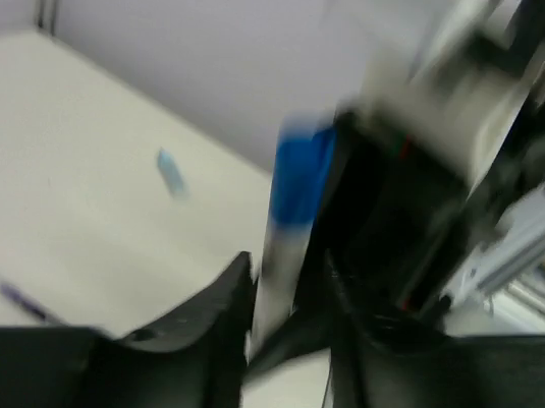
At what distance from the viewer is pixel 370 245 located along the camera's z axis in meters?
0.14

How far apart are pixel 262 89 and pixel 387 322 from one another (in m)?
0.70

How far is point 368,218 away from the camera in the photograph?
145 millimetres

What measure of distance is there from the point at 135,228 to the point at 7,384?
509 millimetres

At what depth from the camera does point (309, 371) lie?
1.582 feet

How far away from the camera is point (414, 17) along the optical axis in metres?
0.10

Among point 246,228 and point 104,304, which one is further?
point 246,228

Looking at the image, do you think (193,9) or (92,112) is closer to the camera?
(92,112)

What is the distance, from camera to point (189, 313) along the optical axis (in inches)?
3.52

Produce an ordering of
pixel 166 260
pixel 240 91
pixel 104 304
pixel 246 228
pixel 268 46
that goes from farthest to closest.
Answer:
pixel 240 91, pixel 268 46, pixel 246 228, pixel 166 260, pixel 104 304

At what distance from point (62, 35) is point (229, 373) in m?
0.90

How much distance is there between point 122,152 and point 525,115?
1.841 ft

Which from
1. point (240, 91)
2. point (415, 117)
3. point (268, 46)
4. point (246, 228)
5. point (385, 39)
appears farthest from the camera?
point (240, 91)

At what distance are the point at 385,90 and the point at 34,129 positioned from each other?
1.852ft

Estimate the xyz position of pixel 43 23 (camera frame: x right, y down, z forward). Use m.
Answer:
(-0.437, -0.344, 0.779)

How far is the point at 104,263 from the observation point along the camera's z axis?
1.519ft

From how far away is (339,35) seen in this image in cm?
65.2

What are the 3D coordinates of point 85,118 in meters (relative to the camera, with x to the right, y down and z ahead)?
(-0.290, -0.133, 0.630)

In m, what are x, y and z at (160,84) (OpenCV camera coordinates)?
(-0.219, -0.234, 0.795)

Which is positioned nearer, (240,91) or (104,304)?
(104,304)

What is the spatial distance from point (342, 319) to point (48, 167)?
1.777ft

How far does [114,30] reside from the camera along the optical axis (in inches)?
30.16

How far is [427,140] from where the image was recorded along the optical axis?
139mm
